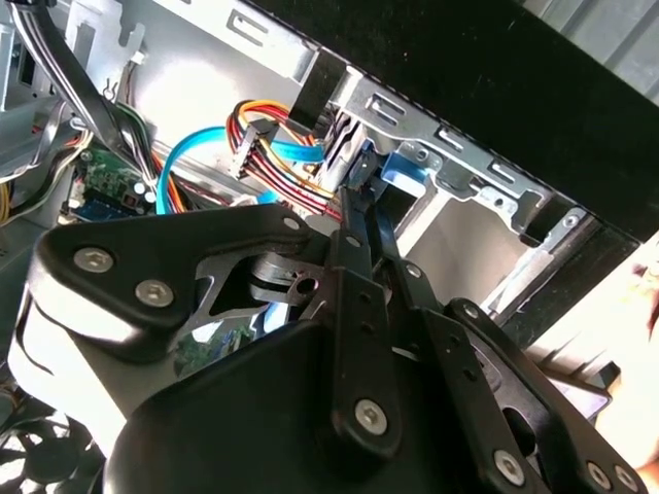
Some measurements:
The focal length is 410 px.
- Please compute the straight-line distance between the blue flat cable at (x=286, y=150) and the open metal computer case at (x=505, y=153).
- 94 mm
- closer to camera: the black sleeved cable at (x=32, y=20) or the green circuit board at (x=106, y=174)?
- the black sleeved cable
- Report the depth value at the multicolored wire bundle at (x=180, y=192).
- 257 mm
